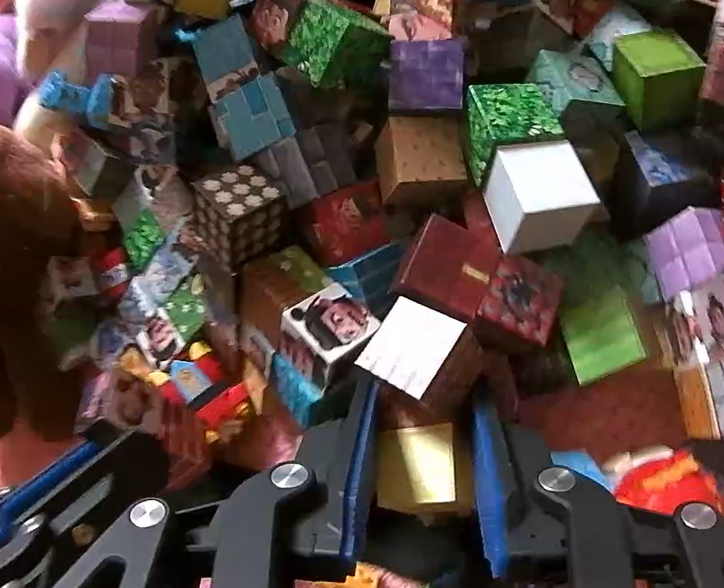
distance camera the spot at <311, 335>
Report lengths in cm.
12.7 cm.

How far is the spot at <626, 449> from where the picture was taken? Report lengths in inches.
5.2 in.

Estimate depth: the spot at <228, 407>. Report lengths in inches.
6.7 in.

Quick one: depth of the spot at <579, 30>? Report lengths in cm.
12.8 cm.

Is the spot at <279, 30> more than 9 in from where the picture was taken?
No.

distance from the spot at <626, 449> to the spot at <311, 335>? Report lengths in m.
0.108 m.

